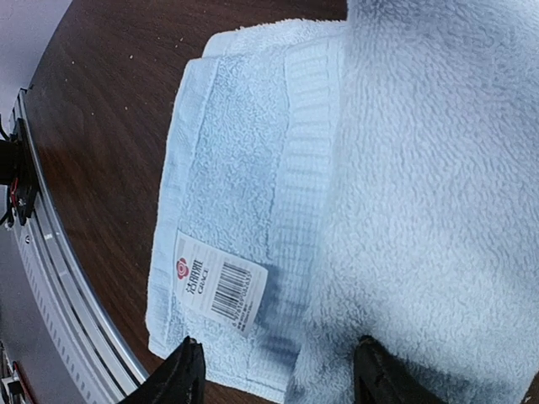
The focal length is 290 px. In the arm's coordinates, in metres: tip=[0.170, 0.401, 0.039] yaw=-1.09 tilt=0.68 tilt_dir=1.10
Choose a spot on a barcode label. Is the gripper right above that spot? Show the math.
Barcode label: pixel (221, 288)
Where the gripper would land: (294, 339)
Gap right in the image ≈ -0.030 m
Gap up in the image ≈ 0.021 m
Image right, in the arm's axes = (cos(yaw), sin(yaw)) = (cos(-1.09), sin(-1.09)) = (0.462, -0.887)
Image up, in the arm's axes = (-sin(yaw), cos(yaw)) = (0.887, 0.462)
Move = gap right × image right + gap up × image up = -0.030 × (0.462, -0.887) + 0.021 × (0.887, 0.462) = (0.005, 0.036) m
New position = tip + move = (0.170, 0.401) + (0.005, 0.036) = (0.175, 0.437) m
Length of the move = √(0.005² + 0.036²) = 0.036 m
Lined up (within 0.02 m)? 0.036 ≥ 0.02, so no
